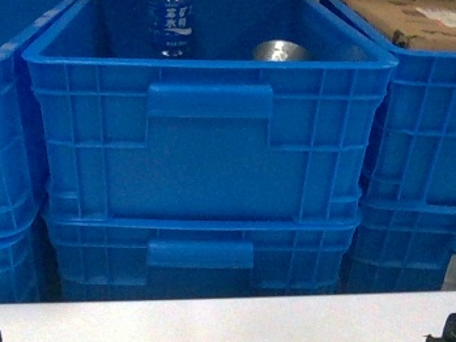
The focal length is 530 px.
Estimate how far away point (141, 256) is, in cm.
53.0
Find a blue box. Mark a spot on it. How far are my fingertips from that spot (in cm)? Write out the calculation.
Where the fingertips would meet: at (222, 328), depth ≈ 10.0 cm
Blue box: at (212, 136), depth ≈ 46.3 cm
Ahead = object depth - fingertip depth = 46.3 - 10.0 = 36.3 cm
Right of the fingertips ≈ 2.3 cm
Down from the fingertips ≈ -8.7 cm
Total distance = sqrt(ahead^2 + right^2 + down^2) = sqrt(36.3^2 + 2.3^2 + (-8.7)^2) = 37.4 cm
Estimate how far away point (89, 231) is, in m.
0.516
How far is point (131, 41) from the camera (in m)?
0.805
